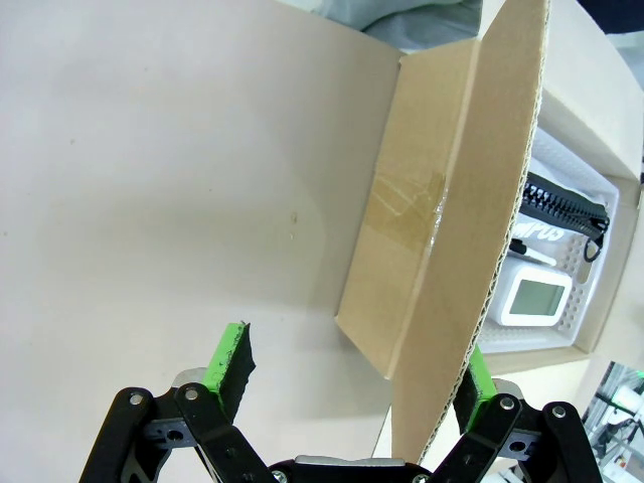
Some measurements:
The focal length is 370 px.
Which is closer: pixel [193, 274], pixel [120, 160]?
pixel [120, 160]
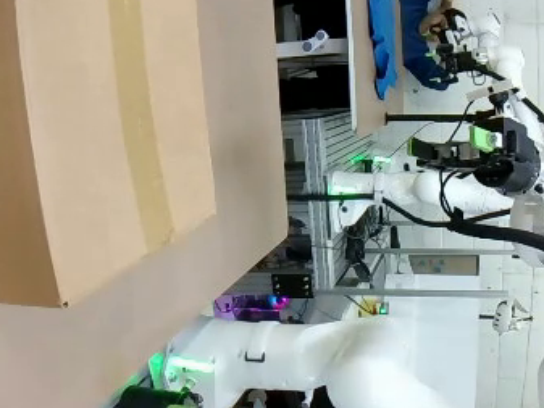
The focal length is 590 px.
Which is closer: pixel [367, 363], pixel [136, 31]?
pixel [136, 31]
